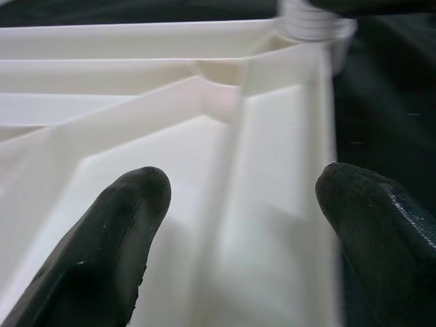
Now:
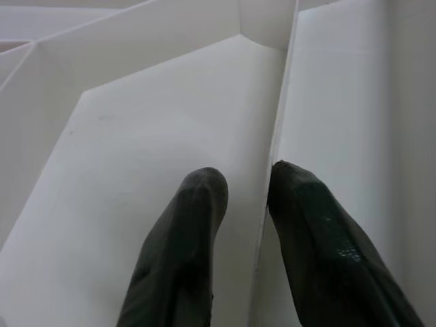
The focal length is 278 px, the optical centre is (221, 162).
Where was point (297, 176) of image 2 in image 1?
on the gripper
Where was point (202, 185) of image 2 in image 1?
on the gripper
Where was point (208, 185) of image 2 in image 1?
on the gripper
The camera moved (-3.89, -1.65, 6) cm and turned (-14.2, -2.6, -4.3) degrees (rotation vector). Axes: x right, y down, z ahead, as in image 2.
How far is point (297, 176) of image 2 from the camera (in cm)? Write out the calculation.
Same point in image 1: it moves with the camera, so can't triangulate
Depth ~ 8.0 cm
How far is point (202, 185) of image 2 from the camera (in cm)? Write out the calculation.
Same point in image 1: it moves with the camera, so can't triangulate
Depth ~ 7.7 cm
